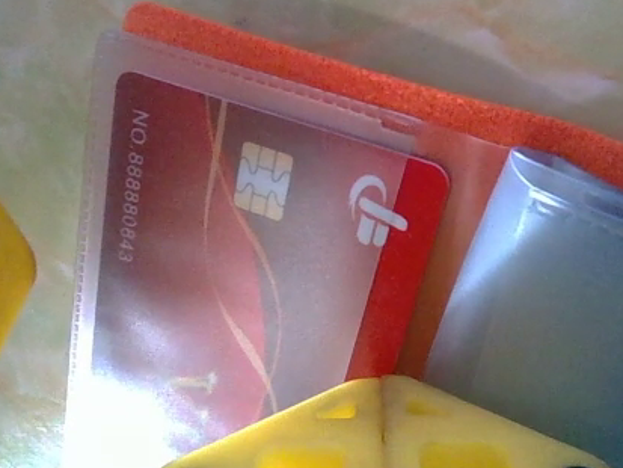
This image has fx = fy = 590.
Operator: Would a person facing the camera see the white logo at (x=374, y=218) to the left of the red credit card at (x=267, y=240)?
Robot: yes
Operator: If the red credit card at (x=267, y=240) were pushed straight away from the white logo, which way would it move from the camera's view, left or right?
Robot: left
